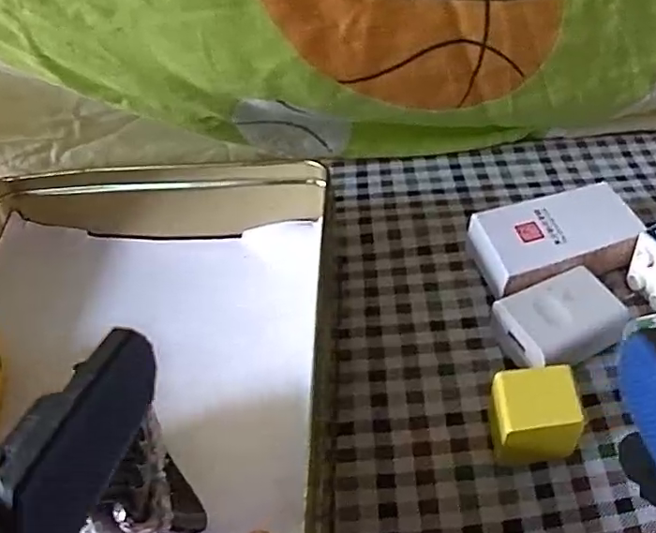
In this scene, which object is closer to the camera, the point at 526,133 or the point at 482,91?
the point at 482,91

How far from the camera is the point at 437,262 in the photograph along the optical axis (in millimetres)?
273

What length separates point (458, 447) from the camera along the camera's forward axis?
0.203m

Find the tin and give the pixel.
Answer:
[313, 375]

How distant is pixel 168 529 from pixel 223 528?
0.026m

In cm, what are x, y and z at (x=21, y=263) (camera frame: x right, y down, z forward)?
(-16.7, 0.4, 28.2)

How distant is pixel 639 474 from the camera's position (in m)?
0.163

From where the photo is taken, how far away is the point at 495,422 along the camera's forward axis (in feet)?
0.631

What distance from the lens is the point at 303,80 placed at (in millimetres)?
261

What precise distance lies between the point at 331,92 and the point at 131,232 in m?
0.132

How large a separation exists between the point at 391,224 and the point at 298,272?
5.7 cm

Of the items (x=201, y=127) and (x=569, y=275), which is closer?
(x=569, y=275)

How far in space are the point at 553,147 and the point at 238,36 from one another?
0.673ft

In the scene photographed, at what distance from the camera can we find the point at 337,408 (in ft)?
0.728

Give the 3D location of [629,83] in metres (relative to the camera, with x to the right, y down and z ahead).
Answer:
(0.171, -0.099, 0.280)

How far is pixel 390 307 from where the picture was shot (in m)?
0.258

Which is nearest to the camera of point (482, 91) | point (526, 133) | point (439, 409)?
point (439, 409)

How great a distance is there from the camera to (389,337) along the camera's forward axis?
0.246 metres
